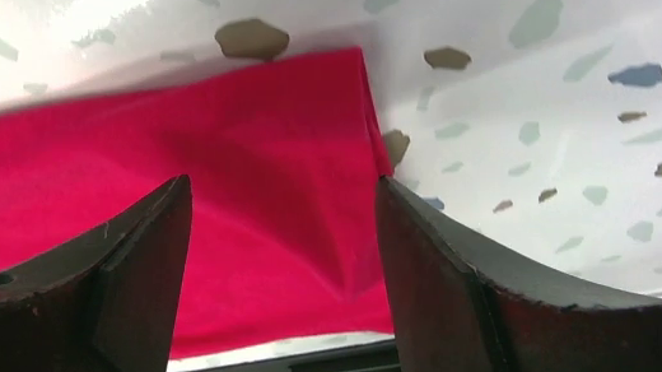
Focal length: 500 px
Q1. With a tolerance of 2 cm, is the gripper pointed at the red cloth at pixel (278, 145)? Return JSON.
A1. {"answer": true}

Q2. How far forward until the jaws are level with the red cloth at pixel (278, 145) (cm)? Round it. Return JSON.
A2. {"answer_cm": 2}

